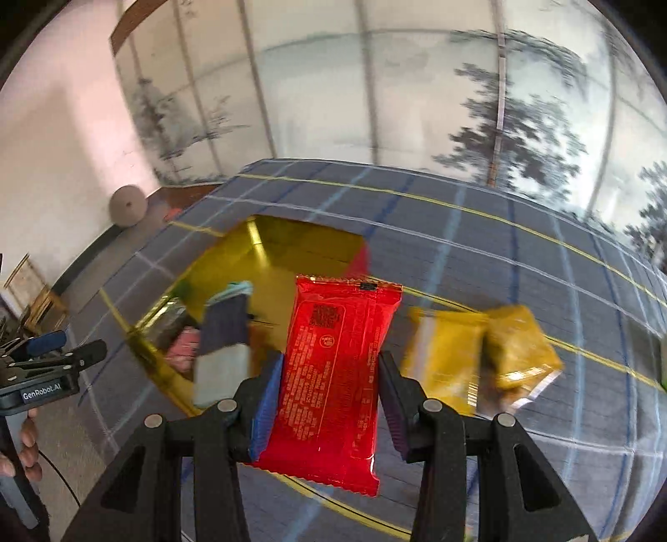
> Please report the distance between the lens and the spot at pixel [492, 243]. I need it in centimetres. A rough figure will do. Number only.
31
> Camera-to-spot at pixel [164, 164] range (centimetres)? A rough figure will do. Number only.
153
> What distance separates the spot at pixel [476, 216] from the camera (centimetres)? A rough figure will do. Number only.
36
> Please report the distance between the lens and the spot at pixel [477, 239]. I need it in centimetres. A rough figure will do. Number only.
32
